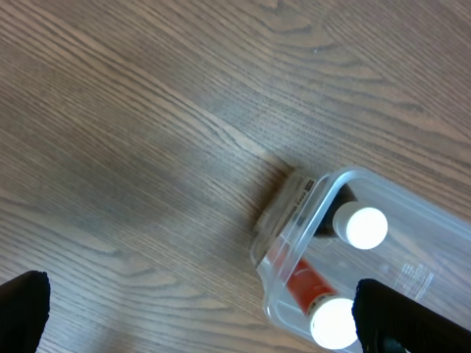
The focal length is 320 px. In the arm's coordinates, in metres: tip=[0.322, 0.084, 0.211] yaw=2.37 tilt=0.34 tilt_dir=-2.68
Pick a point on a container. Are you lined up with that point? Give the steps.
Container: at (436, 259)
Spot straight below the gripper: (173, 182)
Error right in the image ≈ 0.295 m
Error up in the image ≈ -0.090 m
Image right, in the arm's axes = (cos(yaw), sin(yaw)) = (cos(2.37), sin(2.37)) = (-0.717, 0.697)
Image up, in the arm's axes = (-sin(yaw), cos(yaw)) = (-0.697, -0.717)
Move = error right × image right + error up × image up = 0.295 × (-0.717, 0.697) + (-0.090) × (-0.697, -0.717) = (-0.149, 0.270) m
Goal = tip + move = (0.322, 0.084) + (-0.149, 0.270) = (0.173, 0.354) m
Distance to move = √((-0.149)² + 0.270²) = 0.308 m
Lined up (within 0.02 m)? 0.308 ≥ 0.02, so no
